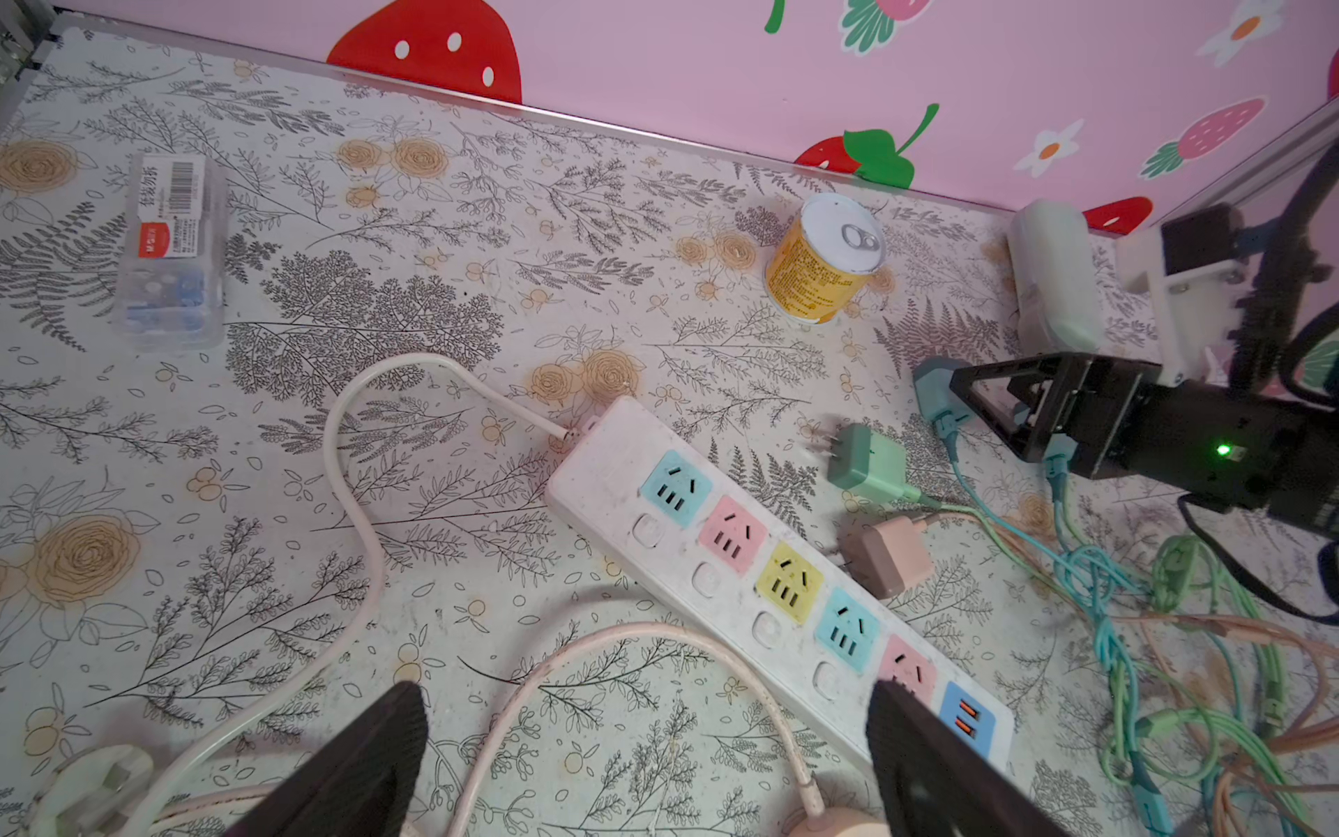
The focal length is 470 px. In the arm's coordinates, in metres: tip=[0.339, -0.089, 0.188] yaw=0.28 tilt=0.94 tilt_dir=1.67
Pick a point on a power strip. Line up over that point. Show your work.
Power strip: at (768, 572)
Where the gripper would land: (564, 695)
Gap right in the picture ≈ 0.111 m
Gap up in the picture ≈ 0.058 m
Picture right, in the arm's axes = (cos(yaw), sin(yaw)) = (cos(0.28), sin(0.28)) = (0.961, 0.276)
Picture up, in the arm's axes = (-sin(yaw), cos(yaw)) = (-0.276, 0.961)
Move = gap right × picture right + gap up × picture up = 0.111 × (0.961, 0.276) + 0.058 × (-0.276, 0.961) = (0.091, 0.086) m
Goal = tip + move = (0.339, -0.089) + (0.091, 0.086) = (0.430, -0.003) m
Length of the move = √(0.091² + 0.086²) = 0.125 m
Lined up before moving (within 0.02 m)? 0.125 ≥ 0.02, so no
